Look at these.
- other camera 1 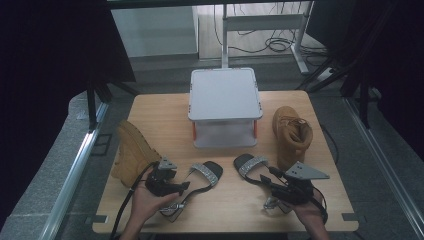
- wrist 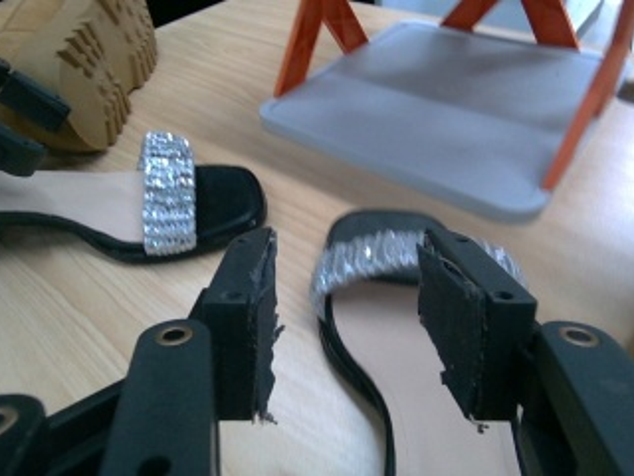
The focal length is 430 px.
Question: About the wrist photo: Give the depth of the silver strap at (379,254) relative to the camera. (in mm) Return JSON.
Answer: {"result_mm": 204}

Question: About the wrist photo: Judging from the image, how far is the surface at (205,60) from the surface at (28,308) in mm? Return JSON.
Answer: {"result_mm": 341}

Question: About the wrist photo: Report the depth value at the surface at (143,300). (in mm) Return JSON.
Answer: {"result_mm": 248}

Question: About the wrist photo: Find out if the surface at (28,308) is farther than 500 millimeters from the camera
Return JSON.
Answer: {"result": false}

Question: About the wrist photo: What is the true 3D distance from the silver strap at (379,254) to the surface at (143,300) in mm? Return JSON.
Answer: {"result_mm": 140}

